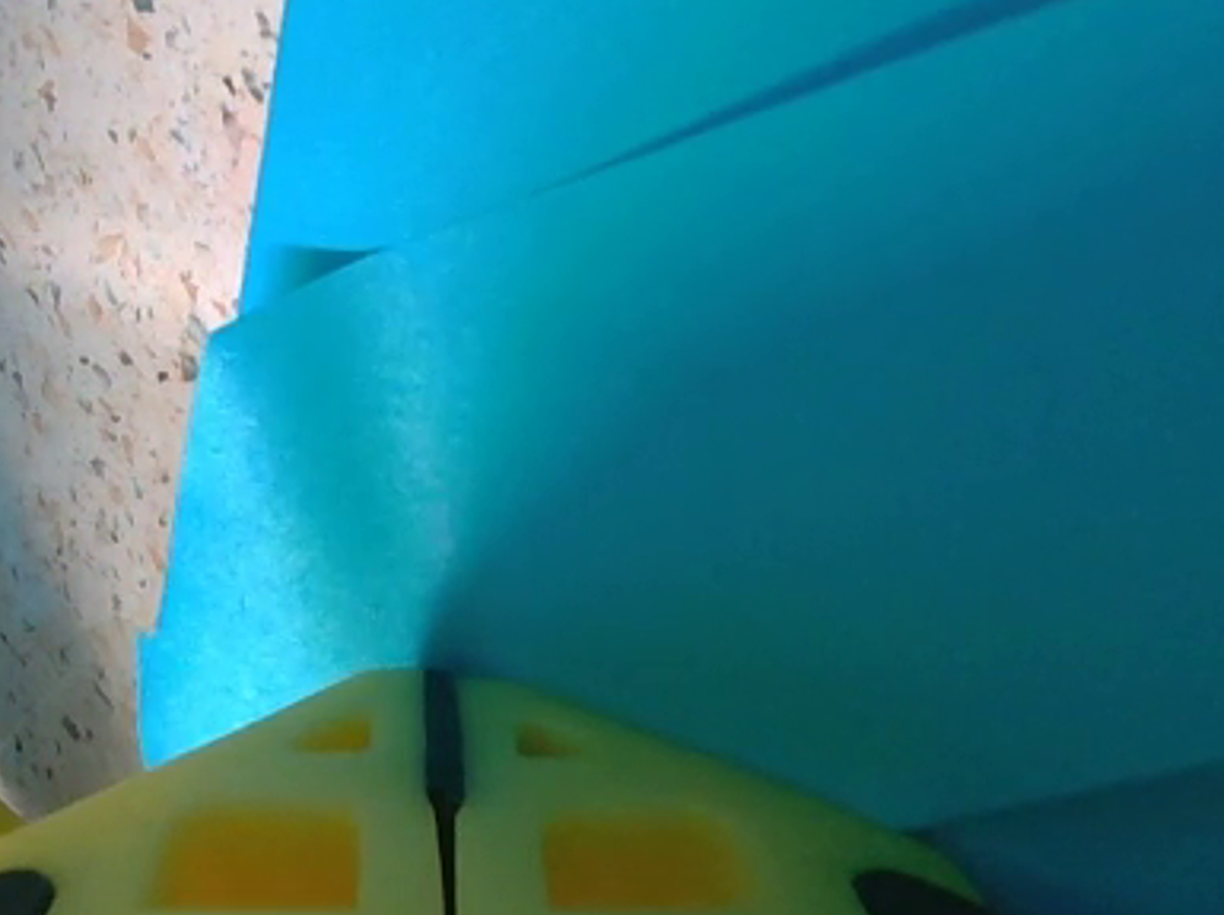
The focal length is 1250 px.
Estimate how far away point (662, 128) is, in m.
0.067
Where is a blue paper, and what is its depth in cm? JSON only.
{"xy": [942, 440], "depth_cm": 6.0}
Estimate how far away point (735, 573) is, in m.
0.071
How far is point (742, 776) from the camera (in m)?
0.072
